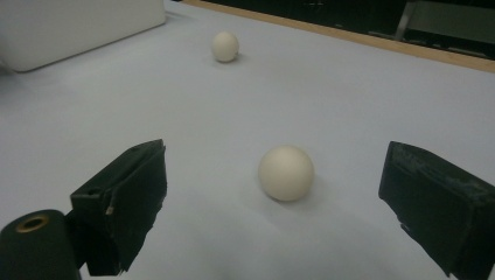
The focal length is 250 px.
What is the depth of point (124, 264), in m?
0.063
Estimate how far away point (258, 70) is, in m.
0.341
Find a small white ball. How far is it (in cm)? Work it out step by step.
Location: (286, 169)
Edges: (258, 173), (313, 173)
Size in the image = 313 − 258 = 55 px
Real size ≈ 3.8 cm
Distance from the camera = focal length × real size ÷ size in the image = 250 × 3.8 ÷ 55 = 17.3 cm
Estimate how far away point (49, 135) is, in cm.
25.4
